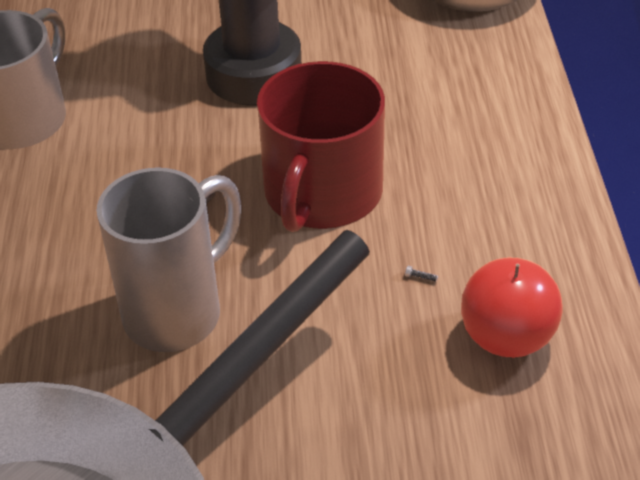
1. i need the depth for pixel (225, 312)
Approx. 29.6 inches.
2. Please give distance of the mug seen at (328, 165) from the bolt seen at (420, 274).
Approx. 3.8 inches.
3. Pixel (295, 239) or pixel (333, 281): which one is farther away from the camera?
Pixel (295, 239).
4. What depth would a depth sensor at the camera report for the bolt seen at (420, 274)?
Approx. 30.1 inches.
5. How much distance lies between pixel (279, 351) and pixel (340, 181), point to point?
Approx. 5.0 inches.
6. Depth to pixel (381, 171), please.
Approx. 31.6 inches.
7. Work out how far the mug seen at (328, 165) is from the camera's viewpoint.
Approx. 29.9 inches.
